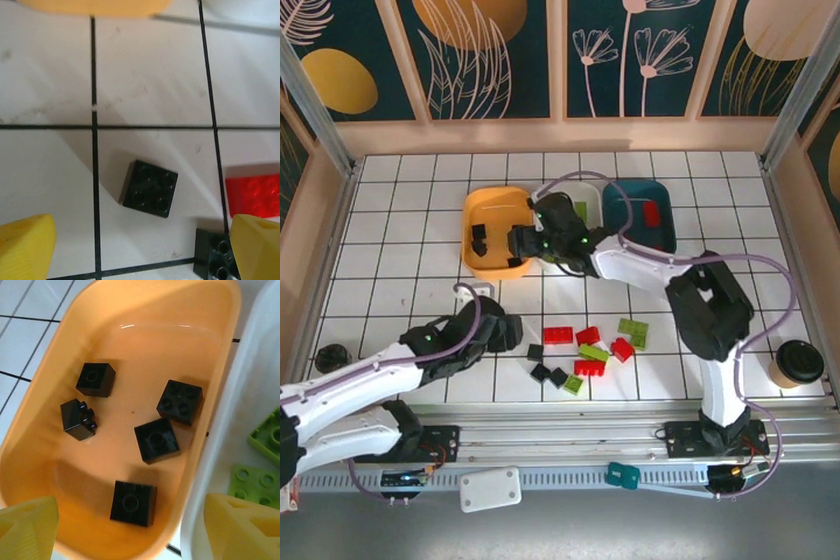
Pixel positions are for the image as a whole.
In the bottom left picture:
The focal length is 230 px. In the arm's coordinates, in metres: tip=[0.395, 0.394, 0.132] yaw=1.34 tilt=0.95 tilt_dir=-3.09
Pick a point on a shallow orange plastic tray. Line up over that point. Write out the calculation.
Shallow orange plastic tray: pixel (113, 315)
Spot straight below the gripper: (179, 517)
Gap right in the picture: about -0.044 m
Gap up in the picture: about 0.214 m
Picture right, in the arm's axes = (cos(yaw), sin(yaw)) = (cos(1.34), sin(1.34)) = (0.229, 0.973)
Picture up, in the arm's axes = (-sin(yaw), cos(yaw)) = (-0.973, 0.229)
Move = gap right * picture right + gap up * picture up = -0.044 * (0.229, 0.973) + 0.214 * (-0.973, 0.229) = (-0.218, 0.006) m
Target = tip + move = (0.395, 0.394) + (-0.218, 0.006) = (0.177, 0.400) m
Distance to move = sqrt((-0.218)^2 + 0.006^2) = 0.218 m
Already lined up (within 0.02 m)? 0.218 >= 0.02, so no
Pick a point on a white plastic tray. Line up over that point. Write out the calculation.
White plastic tray: pixel (264, 367)
Spot straight below the gripper: (179, 517)
Gap right in the picture: about 0.089 m
Gap up in the picture: about 0.116 m
Picture right, in the arm's axes = (cos(yaw), sin(yaw)) = (cos(1.34), sin(1.34)) = (0.229, 0.973)
Picture up, in the arm's axes = (-sin(yaw), cos(yaw)) = (-0.973, 0.229)
Move = gap right * picture right + gap up * picture up = 0.089 * (0.229, 0.973) + 0.116 * (-0.973, 0.229) = (-0.092, 0.113) m
Target = tip + move = (0.395, 0.394) + (-0.092, 0.113) = (0.303, 0.507) m
Distance to move = sqrt((-0.092)^2 + 0.113^2) = 0.146 m
Already lined up (within 0.02 m)? 0.146 >= 0.02, so no
